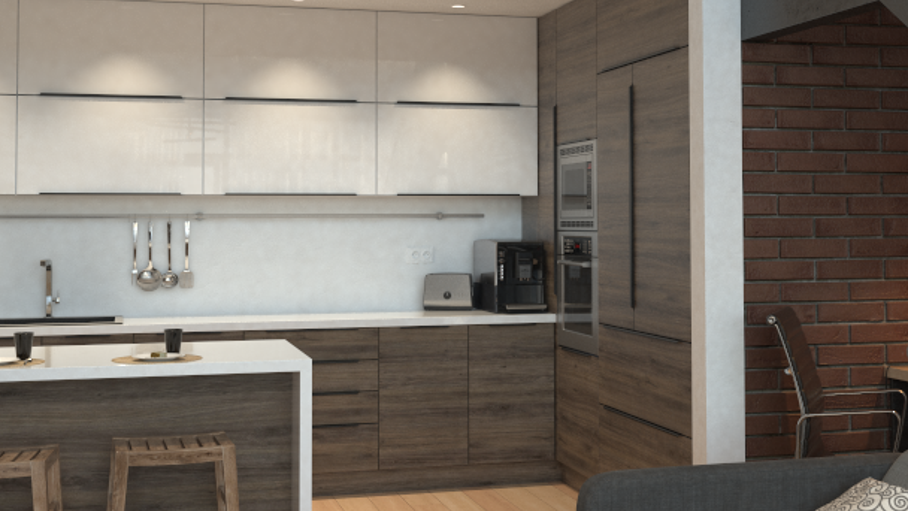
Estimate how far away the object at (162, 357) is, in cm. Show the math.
Edges: (132, 357), (191, 357)
True size: about 20.4 cm
Size in pixels = 191 - 132 = 59 px
Focal length: about 1320 px
Depth = focal length * true size / size in pixels = 1320 * 20.4 / 59 = 456.4 cm
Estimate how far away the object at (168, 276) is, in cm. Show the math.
Edges: (168, 218), (168, 288)
True size: about 35.6 cm
Size in pixels = 288 - 218 = 70 px
Depth = focal length * true size / size in pixels = 1320 * 35.6 / 70 = 671.3 cm
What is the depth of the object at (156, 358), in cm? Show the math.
Edges: (112, 360), (201, 358)
True size: about 30.9 cm
Size in pixels = sqrt((201 - 112)^2 + (360 - 358)^2) = 89 px
Depth = focal length * true size / size in pixels = 1320 * 30.9 / 89 = 458.3 cm
